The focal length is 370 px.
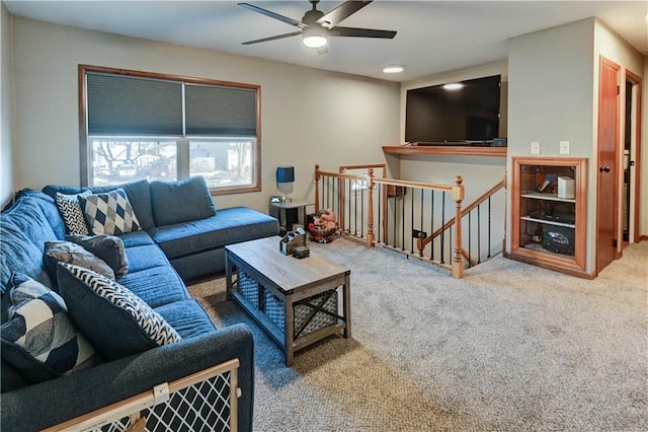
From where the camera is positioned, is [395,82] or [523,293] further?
[395,82]

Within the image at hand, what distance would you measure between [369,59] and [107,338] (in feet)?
14.8

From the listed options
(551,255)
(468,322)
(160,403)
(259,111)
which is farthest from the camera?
(259,111)

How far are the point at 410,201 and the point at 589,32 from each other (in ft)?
11.7

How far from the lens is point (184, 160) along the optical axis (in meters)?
4.34

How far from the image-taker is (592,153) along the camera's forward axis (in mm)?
3375

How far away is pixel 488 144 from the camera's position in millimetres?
4898

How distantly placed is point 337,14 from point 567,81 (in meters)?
2.40

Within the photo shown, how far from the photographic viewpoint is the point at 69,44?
3488 mm

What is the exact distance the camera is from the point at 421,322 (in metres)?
2.65

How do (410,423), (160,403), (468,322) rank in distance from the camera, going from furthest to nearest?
(468,322) → (410,423) → (160,403)

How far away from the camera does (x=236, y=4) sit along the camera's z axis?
297cm

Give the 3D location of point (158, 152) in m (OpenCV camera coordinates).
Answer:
(-1.89, -0.72, 4.20)

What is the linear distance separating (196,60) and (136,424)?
405 cm

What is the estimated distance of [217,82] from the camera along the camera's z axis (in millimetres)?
4387

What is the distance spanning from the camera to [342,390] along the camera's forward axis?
6.34ft

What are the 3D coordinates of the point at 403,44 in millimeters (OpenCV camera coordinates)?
(885, -1910, 4098)

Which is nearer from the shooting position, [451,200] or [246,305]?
[246,305]

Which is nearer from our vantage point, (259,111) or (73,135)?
(73,135)

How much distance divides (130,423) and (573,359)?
2349mm

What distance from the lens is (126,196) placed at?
11.7ft

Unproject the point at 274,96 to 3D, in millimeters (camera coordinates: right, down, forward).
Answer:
(-653, -1583, 4898)

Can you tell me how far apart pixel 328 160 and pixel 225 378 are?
4.55 metres
